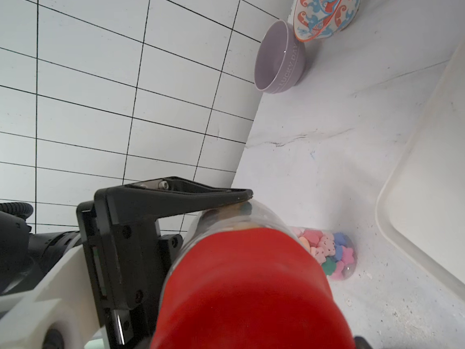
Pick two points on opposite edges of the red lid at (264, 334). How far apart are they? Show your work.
Actual span ≈ 5.7 cm
Opposite edges: (154, 334), (351, 334)
Span in the image = 351 − 154 = 197 px
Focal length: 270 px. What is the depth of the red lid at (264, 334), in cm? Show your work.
Distance from the camera = focal length × actual span / span in the image = 270 × 5.7 / 197 = 7.8 cm
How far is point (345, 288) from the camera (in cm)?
36.4
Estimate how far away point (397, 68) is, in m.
0.329
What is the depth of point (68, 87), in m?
0.528
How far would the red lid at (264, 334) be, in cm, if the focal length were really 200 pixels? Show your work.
Distance from the camera = focal length × actual span / span in the image = 200 × 5.7 / 197 = 5.8 cm
